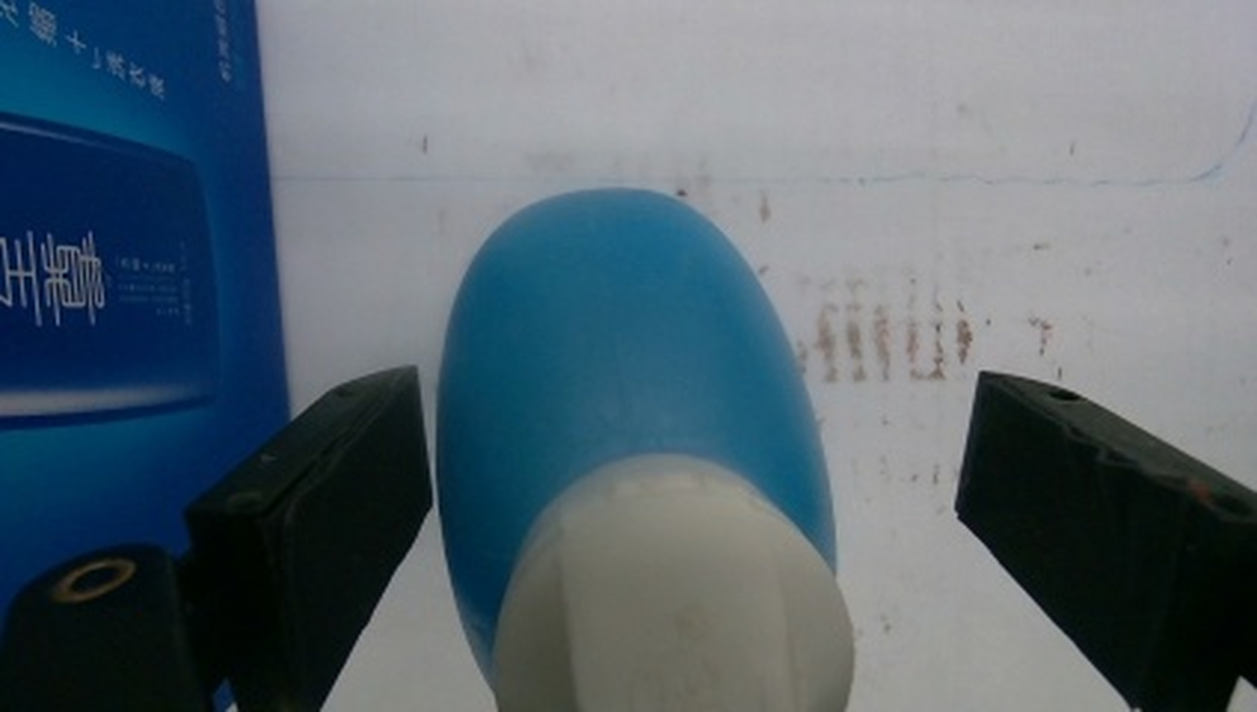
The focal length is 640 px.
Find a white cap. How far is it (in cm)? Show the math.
Pixel: (674, 591)
Opposite edges: (514, 582), (834, 582)
Size in the image = 834 - 514 = 320 px
True size: about 2.4 cm
Depth = focal length * true size / size in the image = 640 * 2.4 / 320 = 4.8 cm
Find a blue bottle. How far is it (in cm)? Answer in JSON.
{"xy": [624, 387], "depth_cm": 7.5}
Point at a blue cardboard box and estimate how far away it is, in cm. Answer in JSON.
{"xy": [125, 268], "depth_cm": 15.0}
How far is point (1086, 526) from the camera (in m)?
0.072
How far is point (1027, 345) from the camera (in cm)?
25.5
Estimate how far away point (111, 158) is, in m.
0.146
